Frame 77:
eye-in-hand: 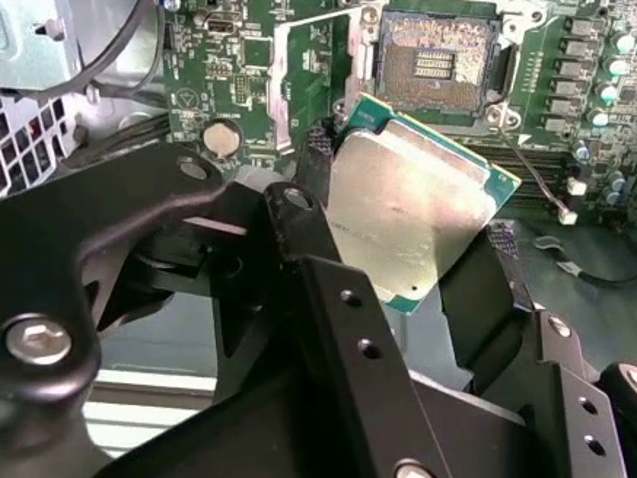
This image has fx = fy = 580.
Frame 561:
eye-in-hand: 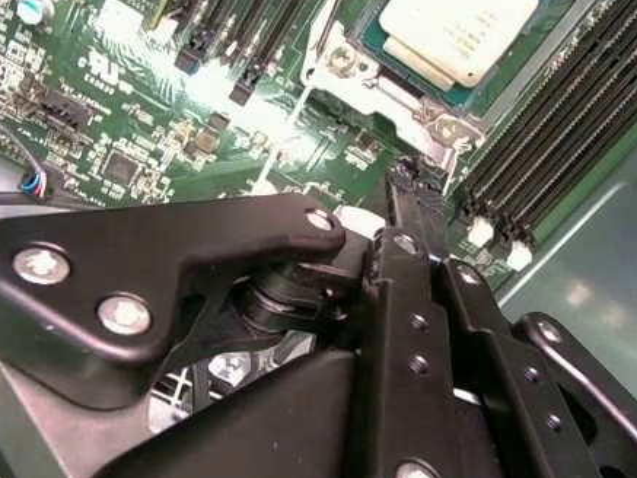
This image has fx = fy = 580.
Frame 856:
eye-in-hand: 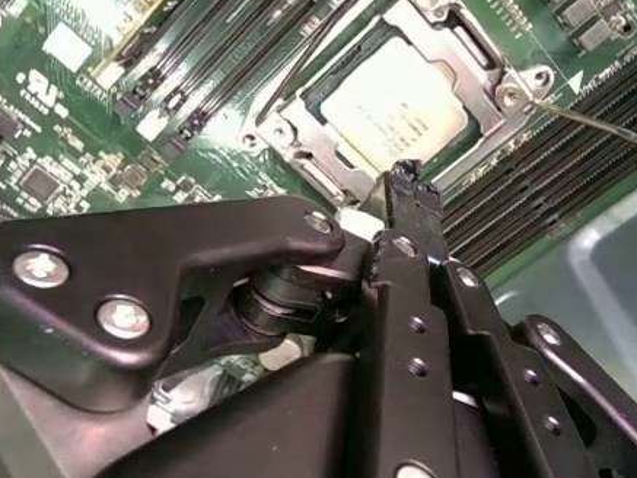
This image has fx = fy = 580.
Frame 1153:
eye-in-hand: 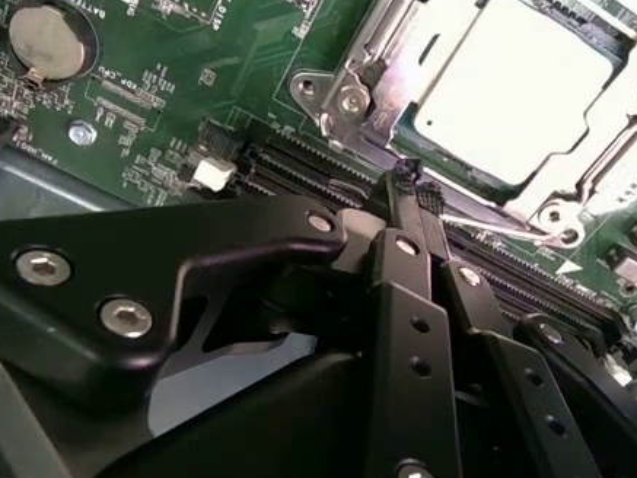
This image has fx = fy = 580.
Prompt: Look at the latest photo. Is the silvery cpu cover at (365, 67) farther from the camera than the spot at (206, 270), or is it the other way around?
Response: the silvery cpu cover at (365, 67)

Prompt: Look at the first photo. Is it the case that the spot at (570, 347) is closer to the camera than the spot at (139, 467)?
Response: no

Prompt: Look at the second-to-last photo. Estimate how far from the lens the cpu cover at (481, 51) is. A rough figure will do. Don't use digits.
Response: eight inches

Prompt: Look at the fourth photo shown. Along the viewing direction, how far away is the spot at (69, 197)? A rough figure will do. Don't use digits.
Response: seven inches

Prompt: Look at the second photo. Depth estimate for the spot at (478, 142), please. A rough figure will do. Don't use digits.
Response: eight inches

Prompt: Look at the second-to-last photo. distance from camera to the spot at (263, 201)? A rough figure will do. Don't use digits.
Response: four inches

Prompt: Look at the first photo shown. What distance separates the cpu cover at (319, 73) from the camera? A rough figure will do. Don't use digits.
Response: twelve inches

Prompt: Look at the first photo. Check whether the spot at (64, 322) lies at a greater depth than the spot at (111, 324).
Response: no

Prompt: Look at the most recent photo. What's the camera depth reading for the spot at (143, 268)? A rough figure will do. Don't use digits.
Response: three inches

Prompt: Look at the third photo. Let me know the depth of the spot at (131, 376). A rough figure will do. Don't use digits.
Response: three inches

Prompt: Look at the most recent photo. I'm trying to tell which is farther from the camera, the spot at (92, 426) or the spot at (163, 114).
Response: the spot at (163, 114)

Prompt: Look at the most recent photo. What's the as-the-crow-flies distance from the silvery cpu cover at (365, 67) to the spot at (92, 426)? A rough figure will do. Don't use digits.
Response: four inches

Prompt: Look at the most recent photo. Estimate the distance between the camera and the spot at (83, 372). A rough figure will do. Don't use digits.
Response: three inches

